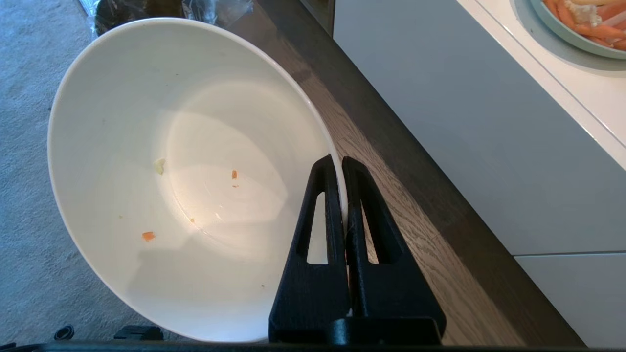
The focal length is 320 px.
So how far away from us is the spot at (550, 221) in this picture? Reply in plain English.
The spot at (550, 221) has a depth from the camera of 442 mm.
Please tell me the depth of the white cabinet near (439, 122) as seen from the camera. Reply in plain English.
The picture puts the white cabinet near (439, 122) at a depth of 532 mm.
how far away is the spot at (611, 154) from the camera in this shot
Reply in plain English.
The camera depth at the spot at (611, 154) is 317 mm.
